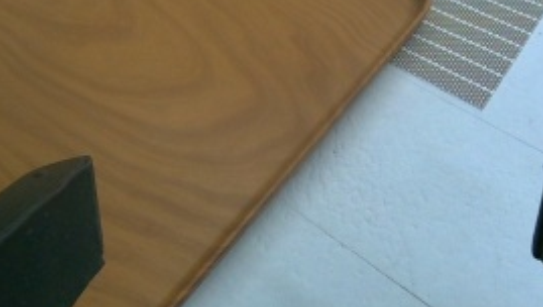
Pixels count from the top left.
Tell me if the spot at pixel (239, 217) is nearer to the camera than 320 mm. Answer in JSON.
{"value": true}
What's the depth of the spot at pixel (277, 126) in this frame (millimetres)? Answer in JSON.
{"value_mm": 207}
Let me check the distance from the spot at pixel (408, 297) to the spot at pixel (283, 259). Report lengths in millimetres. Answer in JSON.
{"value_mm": 50}
